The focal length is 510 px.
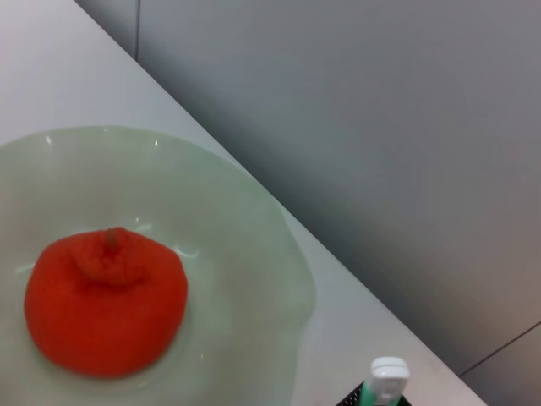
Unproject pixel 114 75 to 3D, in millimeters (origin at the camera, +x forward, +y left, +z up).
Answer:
(441, 138, 110)

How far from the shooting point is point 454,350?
15.22 inches

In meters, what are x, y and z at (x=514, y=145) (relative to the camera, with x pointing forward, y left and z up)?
(0.278, -0.128, 0.032)

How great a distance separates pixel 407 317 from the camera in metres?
0.402

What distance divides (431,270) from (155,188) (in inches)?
7.86

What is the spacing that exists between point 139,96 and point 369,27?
214mm

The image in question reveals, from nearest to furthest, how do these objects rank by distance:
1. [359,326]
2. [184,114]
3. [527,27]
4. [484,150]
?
[527,27] → [484,150] → [359,326] → [184,114]

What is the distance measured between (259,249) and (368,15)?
0.156 meters

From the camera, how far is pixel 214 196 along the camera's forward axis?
0.341m

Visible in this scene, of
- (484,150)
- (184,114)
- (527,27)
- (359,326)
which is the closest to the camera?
(527,27)

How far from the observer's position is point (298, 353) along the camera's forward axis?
1.068 ft

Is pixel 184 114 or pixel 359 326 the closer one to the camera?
pixel 359 326

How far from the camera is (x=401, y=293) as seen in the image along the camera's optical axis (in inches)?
15.60

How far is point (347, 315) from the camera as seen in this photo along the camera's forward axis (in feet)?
1.161

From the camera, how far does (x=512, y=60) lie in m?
0.258

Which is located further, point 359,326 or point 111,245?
point 359,326

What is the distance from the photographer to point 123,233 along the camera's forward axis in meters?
0.273

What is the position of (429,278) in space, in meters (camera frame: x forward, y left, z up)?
(0.369, -0.110, -0.053)

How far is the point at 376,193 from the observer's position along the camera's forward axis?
0.363m

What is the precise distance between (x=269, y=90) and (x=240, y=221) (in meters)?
0.110

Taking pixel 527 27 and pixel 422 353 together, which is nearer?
pixel 527 27

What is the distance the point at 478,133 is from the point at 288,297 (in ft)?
0.485

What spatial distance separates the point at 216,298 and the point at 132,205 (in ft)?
0.276
